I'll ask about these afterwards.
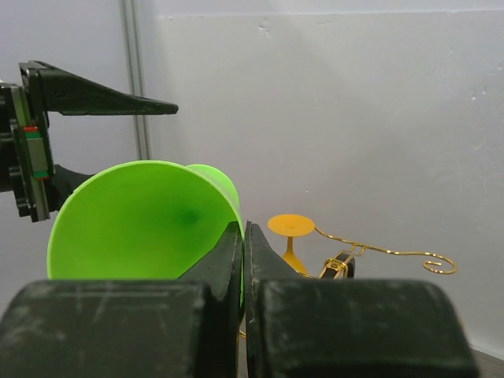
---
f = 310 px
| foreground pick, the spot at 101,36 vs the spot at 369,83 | spot at 369,83 |
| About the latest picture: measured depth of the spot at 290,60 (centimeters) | 61 |
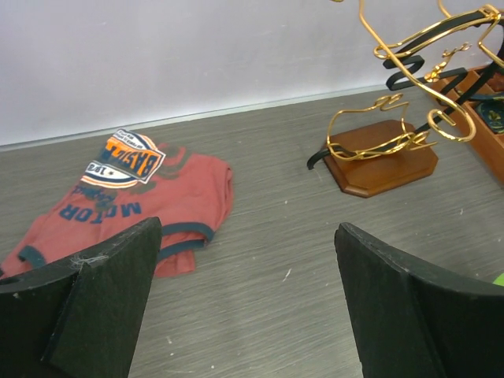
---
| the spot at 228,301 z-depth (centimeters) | 44 |
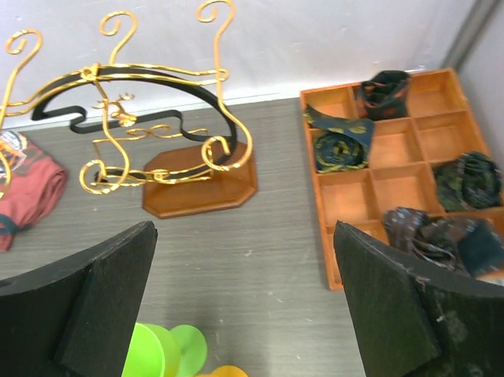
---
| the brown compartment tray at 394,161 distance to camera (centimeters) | 52 |
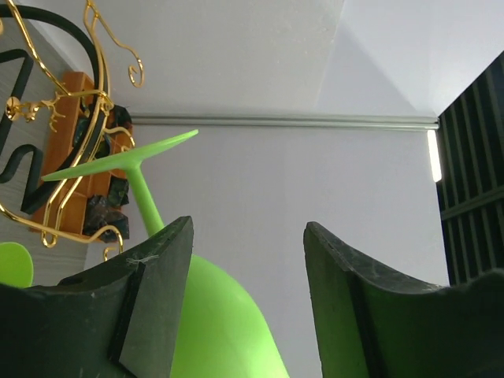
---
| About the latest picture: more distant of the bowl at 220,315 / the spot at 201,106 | spot at 201,106 |
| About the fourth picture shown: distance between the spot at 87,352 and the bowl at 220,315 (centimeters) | 11 |
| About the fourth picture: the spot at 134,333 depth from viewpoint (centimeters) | 8 |
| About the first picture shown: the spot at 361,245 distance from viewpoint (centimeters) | 61 |
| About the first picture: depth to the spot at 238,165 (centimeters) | 76 |
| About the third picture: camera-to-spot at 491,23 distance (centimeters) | 46 |
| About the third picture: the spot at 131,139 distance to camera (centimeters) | 64 |
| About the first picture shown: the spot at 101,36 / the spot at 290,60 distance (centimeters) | 46 |
